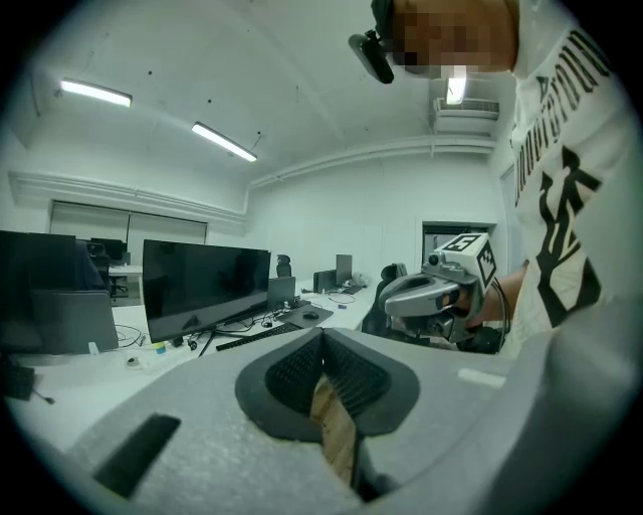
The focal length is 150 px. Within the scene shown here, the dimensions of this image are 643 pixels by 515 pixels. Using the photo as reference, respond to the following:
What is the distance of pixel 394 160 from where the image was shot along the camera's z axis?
224.3cm

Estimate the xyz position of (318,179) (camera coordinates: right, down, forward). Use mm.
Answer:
(-63, -1535, 2937)

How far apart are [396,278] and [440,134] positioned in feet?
7.483

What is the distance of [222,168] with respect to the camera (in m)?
2.940

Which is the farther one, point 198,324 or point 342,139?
point 342,139

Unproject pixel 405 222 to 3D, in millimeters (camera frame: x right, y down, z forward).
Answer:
(1302, -490, 2175)

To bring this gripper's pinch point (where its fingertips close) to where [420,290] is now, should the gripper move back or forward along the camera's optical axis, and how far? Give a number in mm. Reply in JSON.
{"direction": "forward", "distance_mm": 60}

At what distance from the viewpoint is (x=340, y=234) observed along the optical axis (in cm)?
268.4

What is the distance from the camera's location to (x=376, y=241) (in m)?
2.388

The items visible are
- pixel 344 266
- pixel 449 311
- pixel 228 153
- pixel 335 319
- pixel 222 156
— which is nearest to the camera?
pixel 449 311

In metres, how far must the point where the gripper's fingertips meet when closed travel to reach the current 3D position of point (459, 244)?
0.233

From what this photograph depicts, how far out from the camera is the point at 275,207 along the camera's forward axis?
3.468m

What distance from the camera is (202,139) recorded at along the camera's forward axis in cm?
211.7

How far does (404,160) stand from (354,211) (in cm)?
126.7

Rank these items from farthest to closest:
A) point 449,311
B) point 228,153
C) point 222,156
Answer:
point 222,156
point 228,153
point 449,311

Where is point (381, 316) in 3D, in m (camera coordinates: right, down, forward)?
(0.598, 0.631, 1.415)

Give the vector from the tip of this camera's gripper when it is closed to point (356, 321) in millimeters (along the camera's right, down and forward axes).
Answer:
(238, 432, 917)

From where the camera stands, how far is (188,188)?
7.799 ft

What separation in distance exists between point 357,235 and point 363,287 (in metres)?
0.877

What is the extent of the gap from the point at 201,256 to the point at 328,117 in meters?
2.748

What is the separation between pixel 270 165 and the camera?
130.41 inches

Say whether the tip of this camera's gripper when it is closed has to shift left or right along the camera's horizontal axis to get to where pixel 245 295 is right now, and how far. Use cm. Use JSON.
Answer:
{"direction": "left", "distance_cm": 40.7}

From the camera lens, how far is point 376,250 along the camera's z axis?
2.383m

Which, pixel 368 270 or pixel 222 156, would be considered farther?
pixel 222 156

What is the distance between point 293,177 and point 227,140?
166.7cm

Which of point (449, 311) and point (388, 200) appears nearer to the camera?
point (449, 311)

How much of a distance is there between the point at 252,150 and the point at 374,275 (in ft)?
11.530
